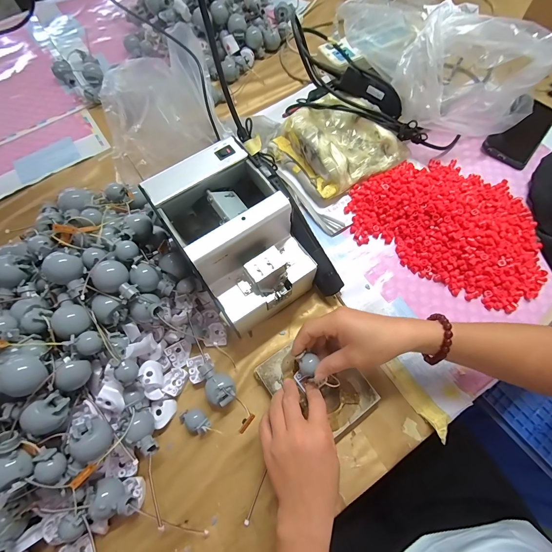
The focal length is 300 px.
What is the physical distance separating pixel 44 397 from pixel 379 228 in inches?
18.36

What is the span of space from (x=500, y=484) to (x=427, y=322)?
1.079 ft

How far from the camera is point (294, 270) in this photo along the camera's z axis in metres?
0.366

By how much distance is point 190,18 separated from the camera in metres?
0.625

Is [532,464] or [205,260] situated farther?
[532,464]

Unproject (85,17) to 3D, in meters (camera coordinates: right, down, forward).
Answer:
(-0.509, -0.690, 0.808)

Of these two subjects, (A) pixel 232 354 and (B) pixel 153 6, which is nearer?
(A) pixel 232 354

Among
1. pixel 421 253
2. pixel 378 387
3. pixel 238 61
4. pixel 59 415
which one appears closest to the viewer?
pixel 59 415

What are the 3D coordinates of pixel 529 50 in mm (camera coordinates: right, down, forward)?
(405, -360, 482)

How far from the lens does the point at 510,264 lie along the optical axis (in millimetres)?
438

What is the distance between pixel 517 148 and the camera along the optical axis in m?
0.630

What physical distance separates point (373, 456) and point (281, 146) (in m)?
0.481

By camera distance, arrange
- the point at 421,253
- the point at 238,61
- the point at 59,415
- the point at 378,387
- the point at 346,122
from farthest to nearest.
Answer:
the point at 238,61
the point at 346,122
the point at 421,253
the point at 378,387
the point at 59,415

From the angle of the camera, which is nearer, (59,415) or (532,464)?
(59,415)

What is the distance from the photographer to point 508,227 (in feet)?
1.513

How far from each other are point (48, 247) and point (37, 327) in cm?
9.4

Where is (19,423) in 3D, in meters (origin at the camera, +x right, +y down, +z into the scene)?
(-0.239, 0.138, 0.282)

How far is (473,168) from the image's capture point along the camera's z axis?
53.8 centimetres

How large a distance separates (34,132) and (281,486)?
2.554 feet

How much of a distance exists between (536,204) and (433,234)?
0.198m

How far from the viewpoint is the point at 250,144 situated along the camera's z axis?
41.1cm

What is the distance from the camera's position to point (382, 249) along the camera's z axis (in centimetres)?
47.2

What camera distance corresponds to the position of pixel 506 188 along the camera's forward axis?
507 mm
